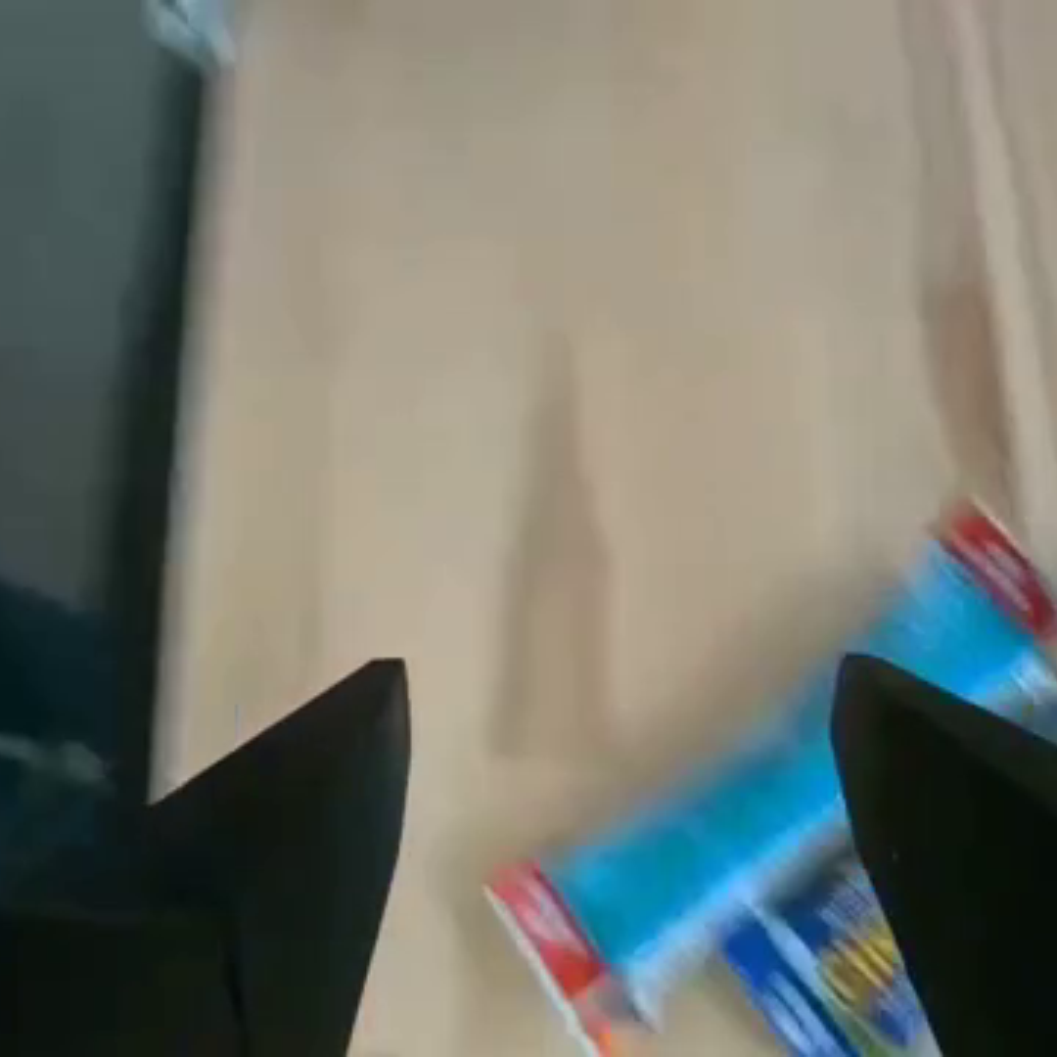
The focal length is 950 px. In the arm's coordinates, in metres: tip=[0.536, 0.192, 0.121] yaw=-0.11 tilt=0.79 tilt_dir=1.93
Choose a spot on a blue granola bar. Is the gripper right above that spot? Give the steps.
Blue granola bar: at (767, 838)
Where the gripper would land: (789, 764)
Offset right in the picture ≈ -0.004 m
Offset up in the picture ≈ -0.015 m
Picture right, in the arm's axes = (cos(yaw), sin(yaw)) = (cos(-0.11), sin(-0.11)) = (0.994, -0.110)
Picture up, in the arm's axes = (-sin(yaw), cos(yaw)) = (0.110, 0.994)
Move = offset right * picture right + offset up * picture up = -0.004 * (0.994, -0.110) + (-0.015) * (0.110, 0.994) = (-0.006, -0.014) m
Target = tip + move = (0.536, 0.192) + (-0.006, -0.014) = (0.530, 0.178) m
Length of the move = sqrt((-0.006)^2 + (-0.014)^2) = 0.015 m
Lined up (within 0.02 m)? 0.015 < 0.02, so yes
